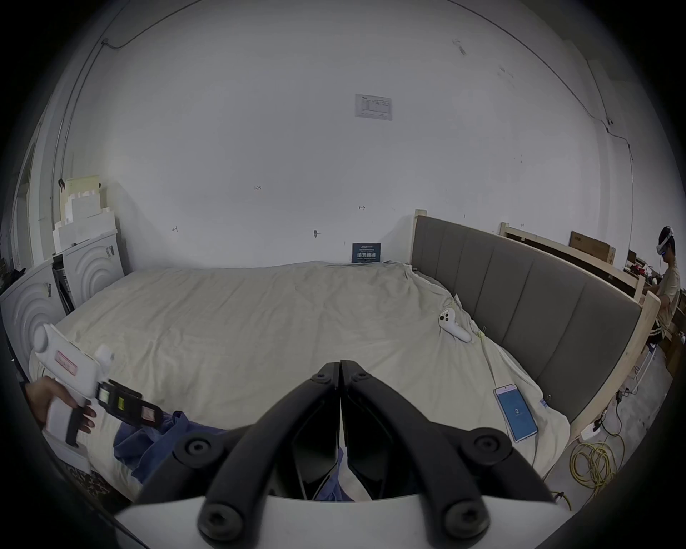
Is the camera more than 2 m away from point (248, 227)? Yes or no?
Answer:
No.
At what distance from the camera does point (270, 269) appear? Give it in m.
Answer:
1.105 m.
What distance is point (309, 251) from the camera at? Give it in m.
Answer:
1.217 m.
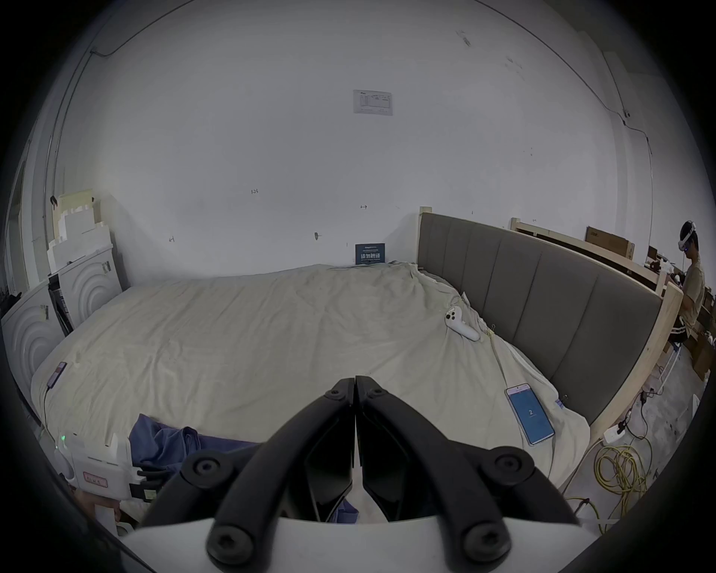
Is the camera more than 1 m away from point (260, 318)? Yes or no?
Answer:
No.
At what distance from the camera does point (398, 383) appear? Give it in m.
Answer:
0.430 m.
What distance is point (246, 218) from the camera at? Give it in m.
Answer:
1.059 m.
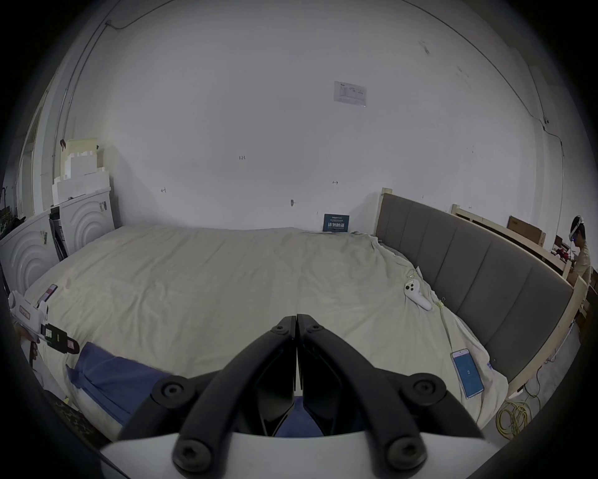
Is the camera more than 0.64 m away from point (366, 181)? Yes or no?
Answer:
Yes.
At what distance from the camera does point (402, 354) appear? Give it in m.
Answer:
0.333 m.
What distance is point (240, 345) from the camera at? Give it in m.
Answer:
0.359 m.
